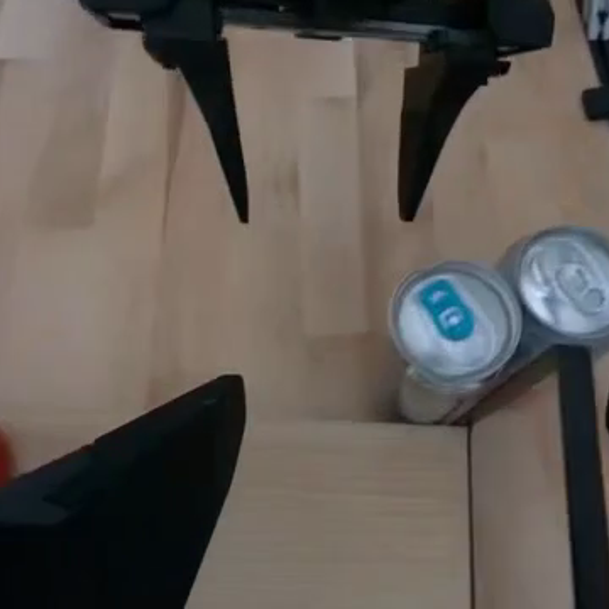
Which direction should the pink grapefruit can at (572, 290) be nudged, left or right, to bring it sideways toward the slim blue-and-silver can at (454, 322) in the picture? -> Left
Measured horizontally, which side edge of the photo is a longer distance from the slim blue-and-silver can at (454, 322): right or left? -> Left
